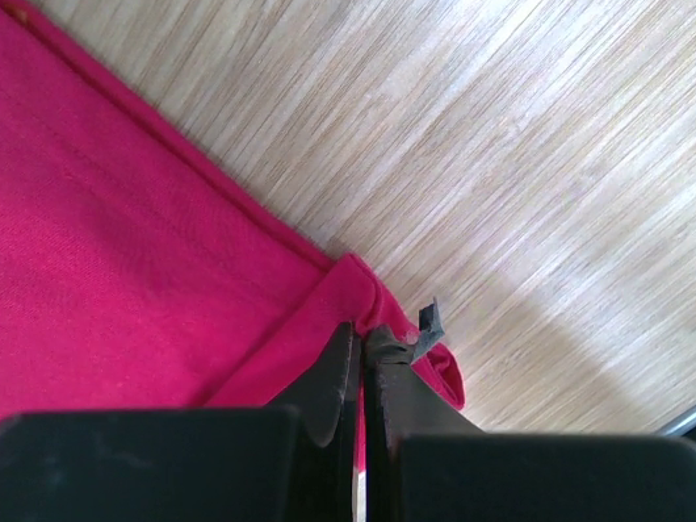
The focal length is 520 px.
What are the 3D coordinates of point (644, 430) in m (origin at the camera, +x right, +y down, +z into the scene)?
(0.137, 0.078, 0.227)

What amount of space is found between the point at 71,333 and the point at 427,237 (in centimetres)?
11.3

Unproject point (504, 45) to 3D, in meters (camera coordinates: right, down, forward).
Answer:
(0.039, -0.054, 0.128)

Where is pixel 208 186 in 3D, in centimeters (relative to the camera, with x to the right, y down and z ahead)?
(-3.7, -2.0, 13.9)

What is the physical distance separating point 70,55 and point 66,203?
0.038m

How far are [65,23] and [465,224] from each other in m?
0.113

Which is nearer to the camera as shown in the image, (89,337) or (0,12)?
(0,12)

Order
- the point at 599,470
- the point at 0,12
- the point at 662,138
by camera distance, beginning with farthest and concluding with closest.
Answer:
the point at 662,138 → the point at 0,12 → the point at 599,470

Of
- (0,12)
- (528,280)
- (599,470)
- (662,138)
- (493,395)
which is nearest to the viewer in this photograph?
(599,470)

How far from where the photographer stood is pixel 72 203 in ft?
0.452

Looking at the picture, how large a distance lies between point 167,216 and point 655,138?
141 millimetres

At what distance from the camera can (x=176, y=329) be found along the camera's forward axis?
163mm

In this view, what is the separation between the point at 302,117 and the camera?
133mm

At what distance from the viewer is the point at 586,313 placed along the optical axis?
18.2 centimetres

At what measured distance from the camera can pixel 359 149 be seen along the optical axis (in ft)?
0.458

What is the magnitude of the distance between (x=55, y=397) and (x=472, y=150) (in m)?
0.156

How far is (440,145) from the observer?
141mm

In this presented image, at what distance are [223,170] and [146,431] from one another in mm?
112

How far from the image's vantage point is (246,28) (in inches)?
4.76

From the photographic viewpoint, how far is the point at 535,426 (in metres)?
0.215

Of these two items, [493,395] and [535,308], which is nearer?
[535,308]

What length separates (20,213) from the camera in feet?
0.453
